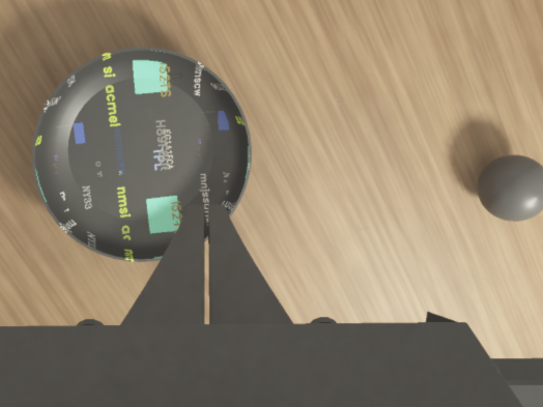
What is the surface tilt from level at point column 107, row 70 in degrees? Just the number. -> 39
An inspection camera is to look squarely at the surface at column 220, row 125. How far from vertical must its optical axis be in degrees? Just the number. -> 33
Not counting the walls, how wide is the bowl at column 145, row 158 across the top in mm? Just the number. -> 115
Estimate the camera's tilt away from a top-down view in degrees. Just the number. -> 23
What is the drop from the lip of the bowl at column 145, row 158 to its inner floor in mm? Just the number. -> 22
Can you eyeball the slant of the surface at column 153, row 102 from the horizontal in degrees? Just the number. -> 0
